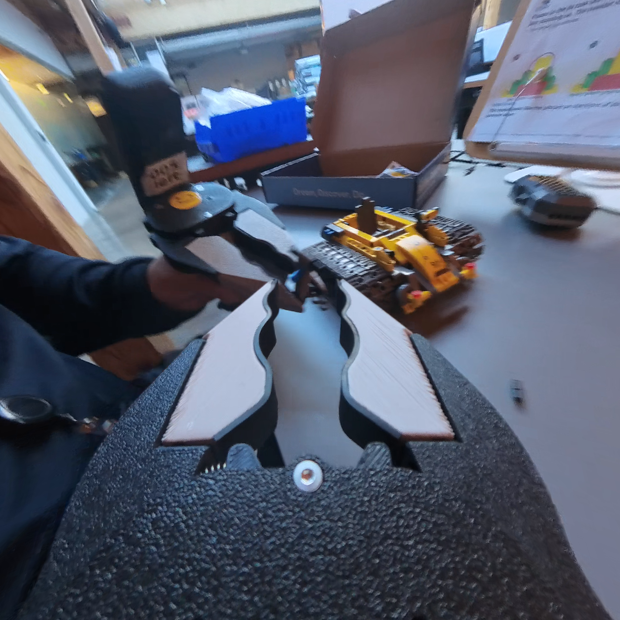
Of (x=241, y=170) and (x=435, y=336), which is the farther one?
(x=241, y=170)

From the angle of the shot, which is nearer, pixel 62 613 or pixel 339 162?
pixel 62 613

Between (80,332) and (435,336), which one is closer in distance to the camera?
(435,336)

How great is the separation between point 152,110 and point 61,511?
0.257 meters

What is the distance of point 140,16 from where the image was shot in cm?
443.8

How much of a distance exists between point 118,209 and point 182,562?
17.760 feet

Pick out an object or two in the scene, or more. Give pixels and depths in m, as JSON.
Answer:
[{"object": "beam", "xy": [303, 285], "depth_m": 0.181}, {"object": "blue bin", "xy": [251, 127], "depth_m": 0.690}, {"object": "printed sheet", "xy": [553, 84], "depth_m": 0.331}, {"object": "model", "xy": [402, 251], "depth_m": 0.243}, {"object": "open cardboard box", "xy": [369, 134], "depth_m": 0.601}]

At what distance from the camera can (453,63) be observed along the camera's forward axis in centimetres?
48.9

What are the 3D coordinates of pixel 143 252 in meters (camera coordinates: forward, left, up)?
(2.578, 1.646, 0.571)

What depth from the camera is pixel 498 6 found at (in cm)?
308.1

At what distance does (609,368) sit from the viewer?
0.181m

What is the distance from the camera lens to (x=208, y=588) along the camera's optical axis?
0.039m

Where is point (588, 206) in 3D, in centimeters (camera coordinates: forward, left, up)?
(28.7, -30.8, 11.4)

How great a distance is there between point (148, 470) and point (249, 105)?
88.6 cm

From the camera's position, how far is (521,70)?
0.360m

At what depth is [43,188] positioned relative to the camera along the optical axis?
0.719 metres

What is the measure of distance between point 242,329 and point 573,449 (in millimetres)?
198

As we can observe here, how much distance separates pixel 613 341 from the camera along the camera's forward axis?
0.196m
